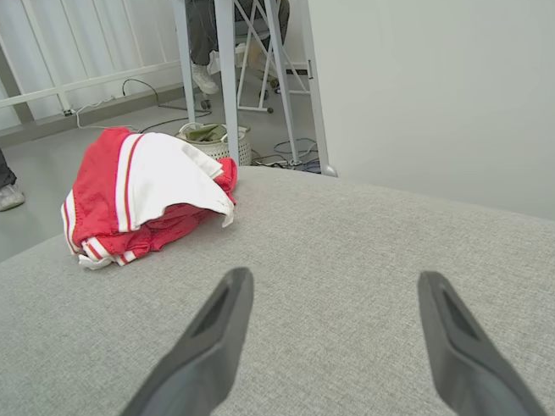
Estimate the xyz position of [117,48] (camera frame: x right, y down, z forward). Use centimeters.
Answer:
(-102.6, -102.6, 287.5)

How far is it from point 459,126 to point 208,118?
2140 millimetres

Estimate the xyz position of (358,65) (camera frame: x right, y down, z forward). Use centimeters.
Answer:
(14.0, -24.2, 71.9)

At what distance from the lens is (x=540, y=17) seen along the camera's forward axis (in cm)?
47.6

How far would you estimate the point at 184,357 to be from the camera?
0.08 m

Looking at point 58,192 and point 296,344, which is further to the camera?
point 58,192

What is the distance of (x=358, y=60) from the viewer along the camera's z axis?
28.11 inches

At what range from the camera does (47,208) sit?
5.506ft

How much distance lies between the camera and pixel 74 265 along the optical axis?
43.2cm

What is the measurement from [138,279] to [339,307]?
7.51 inches

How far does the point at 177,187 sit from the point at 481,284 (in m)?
0.27

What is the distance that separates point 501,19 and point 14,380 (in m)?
0.63

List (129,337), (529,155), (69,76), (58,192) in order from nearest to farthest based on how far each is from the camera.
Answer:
(129,337), (529,155), (58,192), (69,76)

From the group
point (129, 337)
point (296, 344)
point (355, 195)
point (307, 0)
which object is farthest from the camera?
point (307, 0)

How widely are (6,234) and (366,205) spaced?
1.52 meters

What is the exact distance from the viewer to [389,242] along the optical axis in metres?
0.35

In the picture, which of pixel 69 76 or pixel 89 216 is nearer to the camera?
pixel 89 216

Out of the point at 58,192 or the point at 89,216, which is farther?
the point at 58,192

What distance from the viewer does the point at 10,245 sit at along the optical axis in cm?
143.8

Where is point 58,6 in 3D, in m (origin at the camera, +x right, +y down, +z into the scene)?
(-1.272, -1.172, 2.619)

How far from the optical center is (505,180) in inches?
23.16

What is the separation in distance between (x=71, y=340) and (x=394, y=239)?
0.890 ft

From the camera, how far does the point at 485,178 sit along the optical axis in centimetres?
61.2
